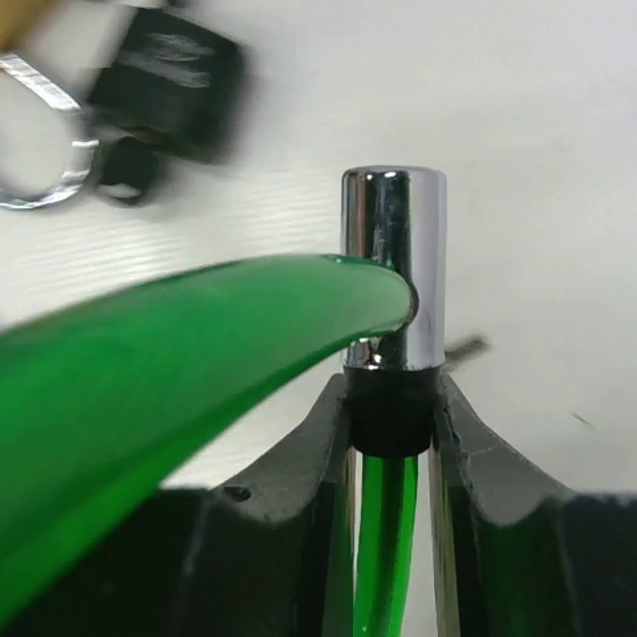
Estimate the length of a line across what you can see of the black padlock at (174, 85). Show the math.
Real size ≈ 5.0 cm
Opposite edges: (115, 58), (233, 112)
Apparent size = √((233 − 115)² + (112 − 58)²) = 130 px
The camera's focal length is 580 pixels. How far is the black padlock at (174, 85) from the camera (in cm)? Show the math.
Depth = focal length × real size / apparent size = 580 × 5.0 / 130 = 22.3 cm
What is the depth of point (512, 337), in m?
0.252
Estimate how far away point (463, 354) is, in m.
0.250
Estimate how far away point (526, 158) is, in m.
0.257
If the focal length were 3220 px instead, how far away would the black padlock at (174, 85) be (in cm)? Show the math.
Depth = focal length × real size / apparent size = 3220 × 5.0 / 130 = 123.8 cm
